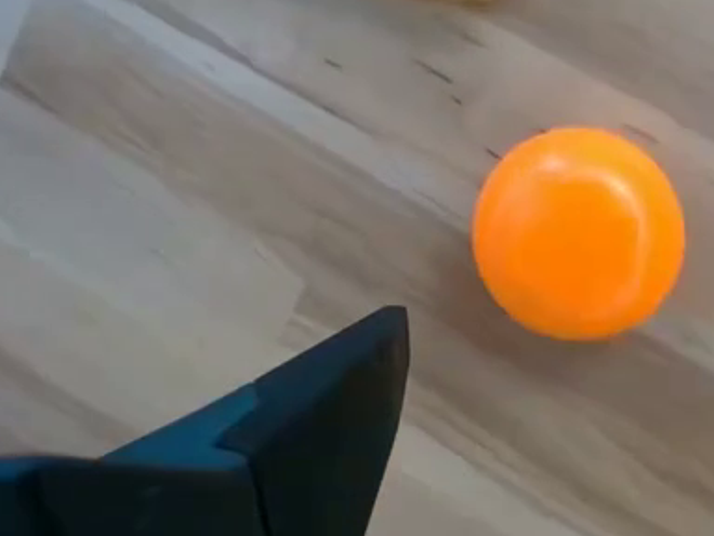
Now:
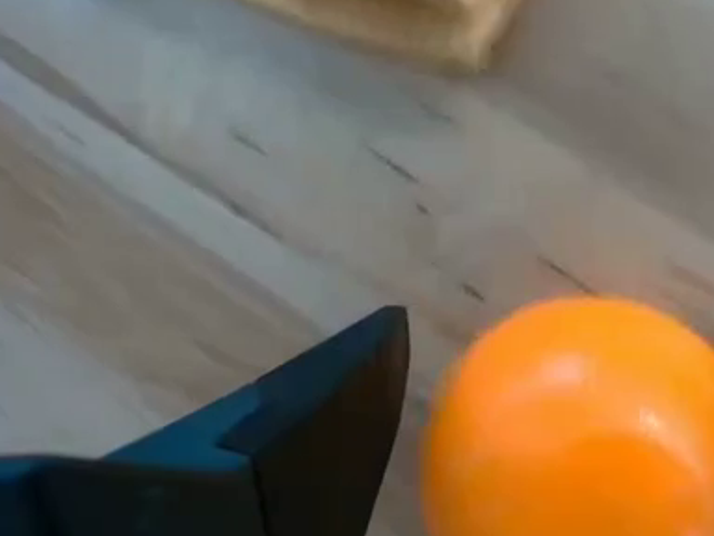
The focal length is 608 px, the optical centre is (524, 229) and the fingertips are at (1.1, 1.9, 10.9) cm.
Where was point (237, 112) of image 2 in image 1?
[326, 45]
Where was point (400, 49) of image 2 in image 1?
out of view
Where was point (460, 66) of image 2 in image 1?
out of view
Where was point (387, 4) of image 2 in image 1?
out of view
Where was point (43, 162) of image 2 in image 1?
[192, 88]
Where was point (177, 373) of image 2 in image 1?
[293, 231]
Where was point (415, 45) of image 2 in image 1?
out of view
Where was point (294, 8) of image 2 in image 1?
out of view
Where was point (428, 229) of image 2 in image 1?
[460, 113]
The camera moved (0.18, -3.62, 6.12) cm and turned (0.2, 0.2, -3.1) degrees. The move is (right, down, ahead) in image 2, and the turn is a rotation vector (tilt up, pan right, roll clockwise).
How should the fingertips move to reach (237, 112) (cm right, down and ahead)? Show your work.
Same point in image 1: (326, 45)
Lens distortion: small
Corrected for the turn = (326, 45) rotated by (-0.2, -0.2, 3.1) degrees = (334, 37)
Disparity in x = 334 - 237 = 97 px
Pixels from centre = 334 - 524 = -190 px
Depth = (focal length * move right - pixels from centre * move ahead) / disparity = (608 * 0.18 - (-190) * 6.12) / 97 = (109.44 - (-1162.8)) / 97 = 1272.24 / 97 = 13.1 cm
Right of the camera = (x - centre x) * depth / focal length = (237 - 524) * 13.1 / 608 = -6.2 cm
Down from the camera = (y - centre y) * depth / focal length = (112 - 229) * 13.1 / 608 = -2.5 cm
From the fingertips = (right, down, depth) - fingertips = (-6.2, -2.5, 13.1) - (1.1, 1.9, 10.9) = (-7.3, -4.4, 2.2) cm
Between the fingers? no
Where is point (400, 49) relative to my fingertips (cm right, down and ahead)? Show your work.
Same point in image 1: out of view, so can't triangulate
Depth by eye ≈ 11.8 cm
Right of the camera = (x - centre x) * depth / focal length = (400 - 524) * 11.8 / 608 = -2.4 cm
Down from the camera = (y - centre y) * depth / focal length = (49 - 229) * 11.8 / 608 = -3.5 cm
From the fingertips = (right, down, depth) - fingertips = (-2.4, -3.5, 11.8) - (1.1, 1.9, 10.9) = (-3.5, -5.4, 0.9) cm
Between the fingers? no
